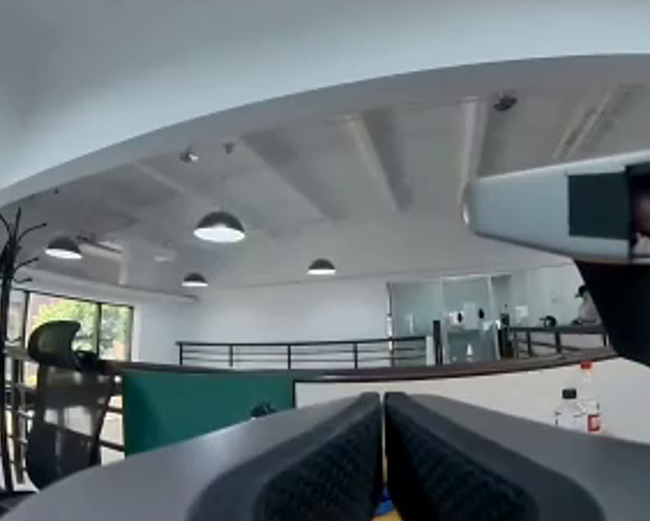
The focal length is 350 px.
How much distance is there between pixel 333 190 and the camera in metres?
5.221

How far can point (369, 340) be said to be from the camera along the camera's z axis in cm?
565.5

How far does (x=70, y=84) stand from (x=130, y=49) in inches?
24.69

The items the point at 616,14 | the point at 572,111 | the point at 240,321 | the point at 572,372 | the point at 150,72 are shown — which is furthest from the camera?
the point at 240,321

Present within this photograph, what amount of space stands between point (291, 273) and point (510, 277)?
3761 mm

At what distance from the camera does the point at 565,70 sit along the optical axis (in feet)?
3.566

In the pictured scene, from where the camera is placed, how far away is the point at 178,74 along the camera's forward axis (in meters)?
1.662

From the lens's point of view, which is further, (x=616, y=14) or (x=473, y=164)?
(x=473, y=164)

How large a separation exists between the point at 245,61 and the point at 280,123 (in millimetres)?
365

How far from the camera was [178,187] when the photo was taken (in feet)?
15.580

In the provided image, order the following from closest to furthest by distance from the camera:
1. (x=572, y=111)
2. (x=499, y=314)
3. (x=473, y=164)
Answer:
(x=572, y=111) → (x=473, y=164) → (x=499, y=314)

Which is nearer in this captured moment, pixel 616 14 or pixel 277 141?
pixel 616 14

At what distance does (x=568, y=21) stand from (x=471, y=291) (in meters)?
4.789

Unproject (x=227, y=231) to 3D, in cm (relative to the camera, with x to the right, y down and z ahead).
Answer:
(-93.9, -26.8, 328.8)

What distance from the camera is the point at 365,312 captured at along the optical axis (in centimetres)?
579.2

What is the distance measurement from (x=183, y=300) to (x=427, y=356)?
449.9 centimetres

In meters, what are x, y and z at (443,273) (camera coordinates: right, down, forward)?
(1.931, 0.227, 5.432)

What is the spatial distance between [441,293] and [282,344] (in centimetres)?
285.1

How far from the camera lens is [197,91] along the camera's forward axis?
1579 mm

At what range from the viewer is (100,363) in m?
1.153

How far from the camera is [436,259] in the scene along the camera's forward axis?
18.075 feet

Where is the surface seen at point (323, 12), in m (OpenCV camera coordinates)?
(-0.036, -1.193, 1.435)

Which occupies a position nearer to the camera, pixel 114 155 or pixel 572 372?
pixel 572 372
